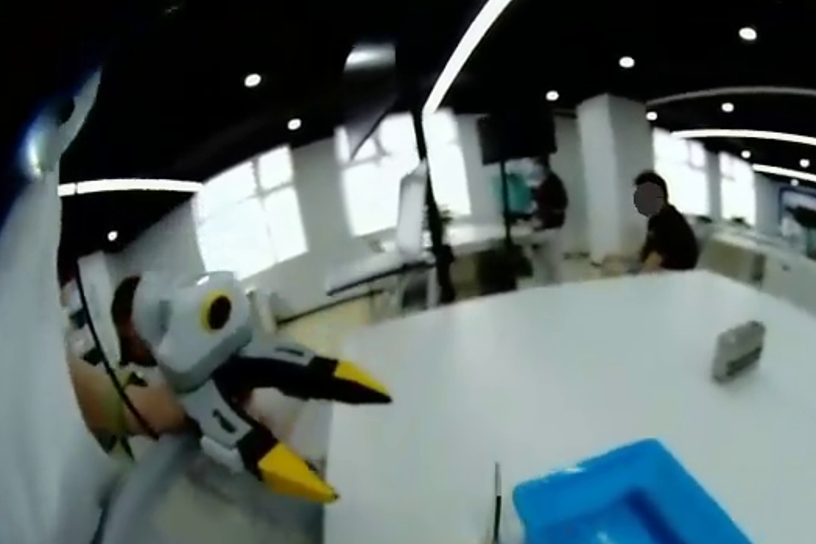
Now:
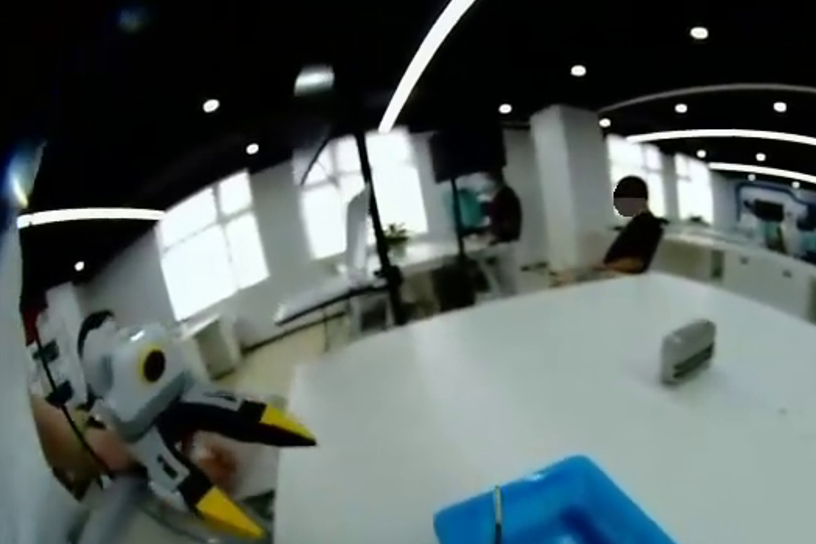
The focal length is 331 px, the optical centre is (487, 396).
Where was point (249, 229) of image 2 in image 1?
[289, 204]
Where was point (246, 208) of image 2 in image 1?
[287, 182]
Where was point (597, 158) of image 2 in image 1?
[643, 151]
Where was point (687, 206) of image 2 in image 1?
[730, 206]
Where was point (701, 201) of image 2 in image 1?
[744, 203]
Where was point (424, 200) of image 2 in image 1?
[469, 182]
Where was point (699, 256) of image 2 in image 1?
[742, 258]
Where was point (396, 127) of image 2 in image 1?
[441, 108]
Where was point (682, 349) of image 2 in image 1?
[736, 349]
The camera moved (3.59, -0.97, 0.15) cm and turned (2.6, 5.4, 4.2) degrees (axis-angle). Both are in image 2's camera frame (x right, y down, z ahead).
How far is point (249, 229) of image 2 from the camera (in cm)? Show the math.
Match in image 1: (289, 204)
Lens distortion: too large to triangulate
Depth ≈ 301.2 cm
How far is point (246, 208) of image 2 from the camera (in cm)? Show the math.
Match in image 1: (287, 182)
Lens distortion: too large to triangulate
Depth ≈ 286.2 cm
